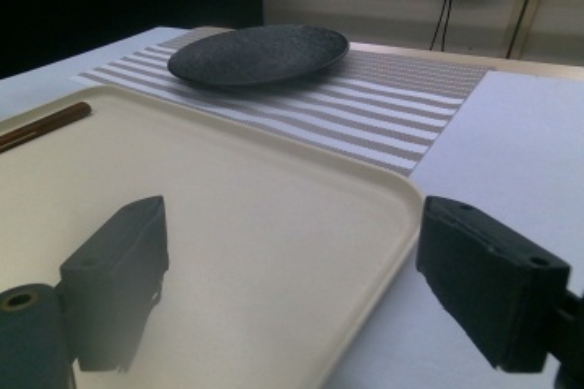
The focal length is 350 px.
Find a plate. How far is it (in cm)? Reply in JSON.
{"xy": [258, 54], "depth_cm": 44.0}
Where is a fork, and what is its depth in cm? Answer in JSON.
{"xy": [21, 136], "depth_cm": 32.1}
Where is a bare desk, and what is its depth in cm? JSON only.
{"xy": [534, 146], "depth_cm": 24.0}
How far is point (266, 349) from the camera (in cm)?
14.3
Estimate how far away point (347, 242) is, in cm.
18.5
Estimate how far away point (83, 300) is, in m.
0.07
